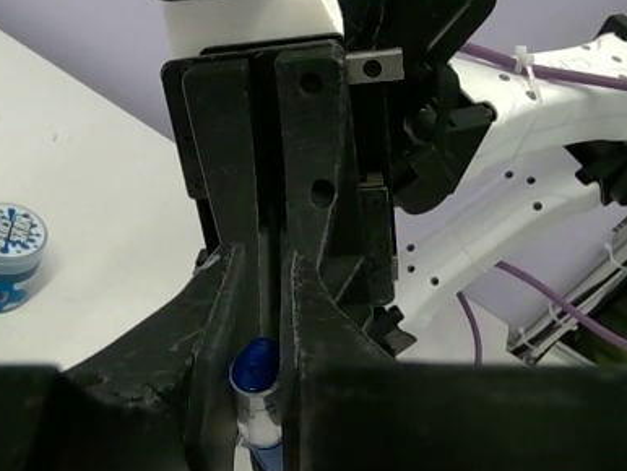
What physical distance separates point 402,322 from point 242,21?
1.191 feet

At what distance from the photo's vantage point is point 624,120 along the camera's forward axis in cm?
43.6

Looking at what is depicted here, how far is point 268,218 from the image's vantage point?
7.87 inches

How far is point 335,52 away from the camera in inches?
7.68

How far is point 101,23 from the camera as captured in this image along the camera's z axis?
31.91 inches

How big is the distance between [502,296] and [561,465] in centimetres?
87.3

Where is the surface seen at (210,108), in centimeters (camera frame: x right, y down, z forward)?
(-3.2, -4.0, 19.8)

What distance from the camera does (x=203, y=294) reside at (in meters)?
0.111

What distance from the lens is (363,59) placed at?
0.206m

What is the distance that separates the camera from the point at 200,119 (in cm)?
19.9

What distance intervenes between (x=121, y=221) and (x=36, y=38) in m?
0.357

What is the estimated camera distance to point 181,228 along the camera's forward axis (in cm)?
71.4

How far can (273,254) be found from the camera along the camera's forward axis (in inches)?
7.75

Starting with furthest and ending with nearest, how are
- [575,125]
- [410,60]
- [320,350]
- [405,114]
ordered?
[575,125]
[405,114]
[410,60]
[320,350]

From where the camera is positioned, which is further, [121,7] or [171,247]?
[121,7]

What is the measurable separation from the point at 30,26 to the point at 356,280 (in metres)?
0.797

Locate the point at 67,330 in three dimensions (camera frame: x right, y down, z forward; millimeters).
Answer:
(-215, 83, 553)

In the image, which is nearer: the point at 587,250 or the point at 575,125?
the point at 575,125

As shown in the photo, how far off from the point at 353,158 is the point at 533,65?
232 mm

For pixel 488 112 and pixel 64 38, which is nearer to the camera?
pixel 488 112

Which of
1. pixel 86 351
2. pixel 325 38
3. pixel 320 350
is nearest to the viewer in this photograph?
pixel 320 350

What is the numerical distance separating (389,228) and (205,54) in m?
0.089

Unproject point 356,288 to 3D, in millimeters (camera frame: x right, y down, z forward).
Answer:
(15, 18, 228)
